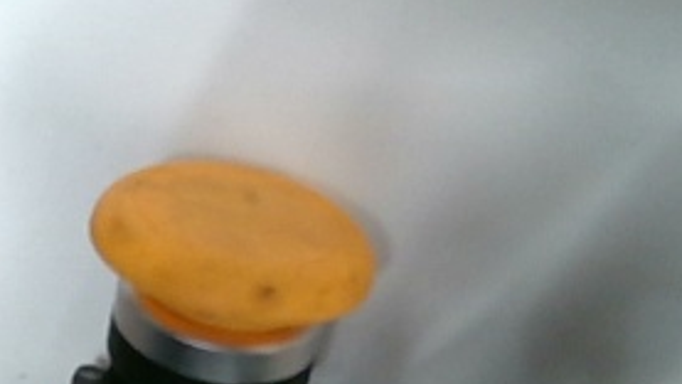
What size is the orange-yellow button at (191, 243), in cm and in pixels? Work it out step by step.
Real size: about 4.1 cm
Opposite edges: (93, 221), (371, 285)
Size in pixels = sqrt((371 - 93)^2 + (285 - 221)^2) = 285 px
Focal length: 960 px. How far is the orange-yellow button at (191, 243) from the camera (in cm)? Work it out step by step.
Depth = focal length * real size / size in pixels = 960 * 4.1 / 285 = 13.8 cm
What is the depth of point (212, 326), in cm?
13.2
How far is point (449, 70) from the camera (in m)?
0.144
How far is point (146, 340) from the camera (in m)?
0.134
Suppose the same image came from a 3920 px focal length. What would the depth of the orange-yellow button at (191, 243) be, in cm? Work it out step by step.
Depth = focal length * real size / size in pixels = 3920 * 4.1 / 285 = 56.4 cm
